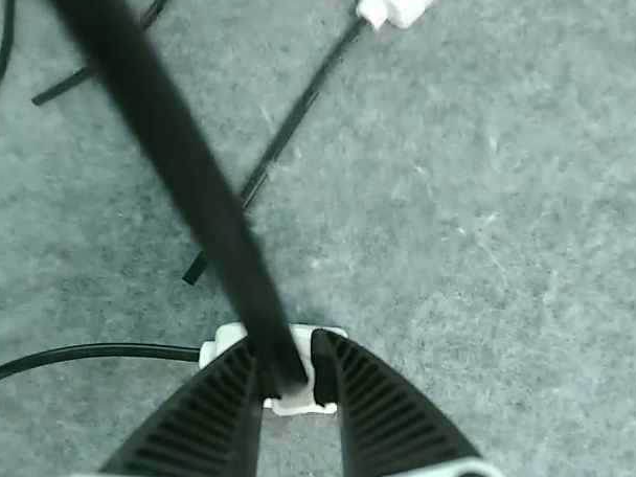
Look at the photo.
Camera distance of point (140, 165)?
approximately 204 millimetres
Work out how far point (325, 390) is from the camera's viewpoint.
approximately 118 millimetres
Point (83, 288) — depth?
approximately 203 millimetres
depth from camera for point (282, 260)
approximately 191 millimetres
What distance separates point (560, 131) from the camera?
approximately 179 millimetres
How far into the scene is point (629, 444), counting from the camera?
approximately 168 millimetres
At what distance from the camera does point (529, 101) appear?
approximately 181 millimetres
